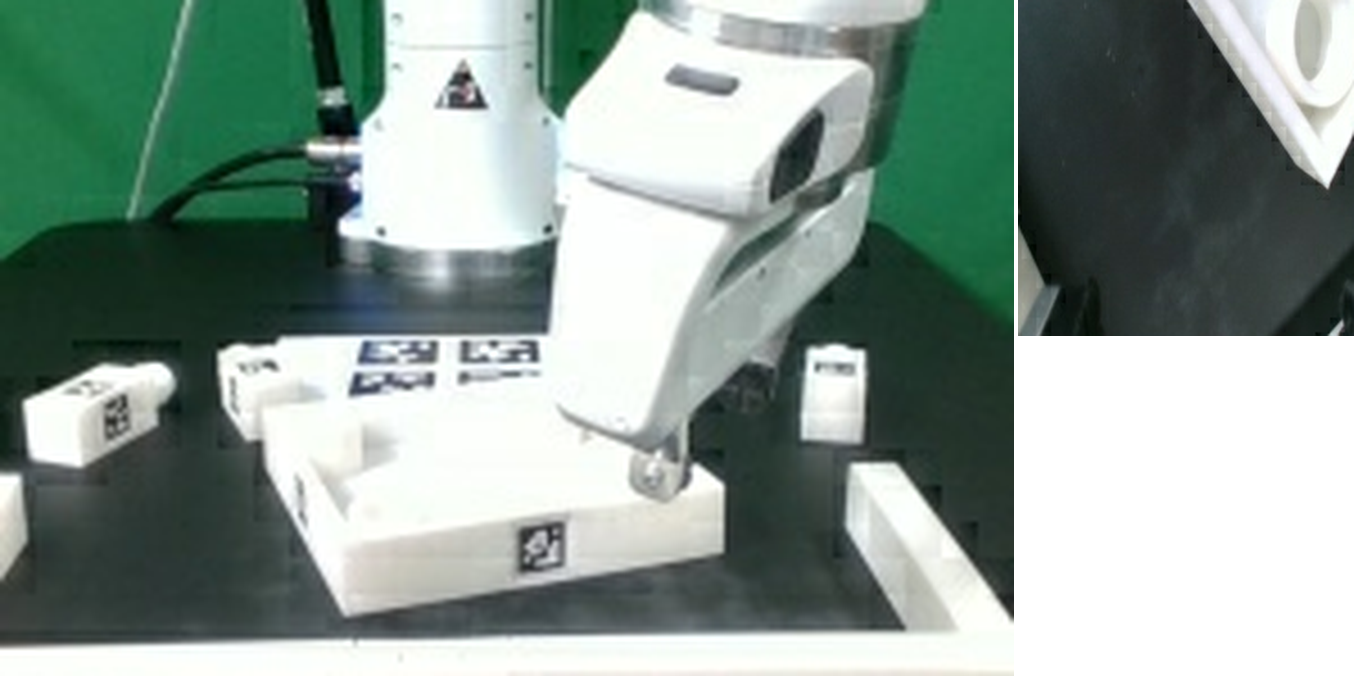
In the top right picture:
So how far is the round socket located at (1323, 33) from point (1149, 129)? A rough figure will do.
about 0.09 m

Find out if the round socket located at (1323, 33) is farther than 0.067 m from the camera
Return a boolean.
true

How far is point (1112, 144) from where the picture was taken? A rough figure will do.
about 0.14 m

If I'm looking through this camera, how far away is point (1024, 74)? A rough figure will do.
about 0.14 m

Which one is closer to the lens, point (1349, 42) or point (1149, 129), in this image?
point (1349, 42)

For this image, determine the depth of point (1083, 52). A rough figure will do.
about 0.14 m

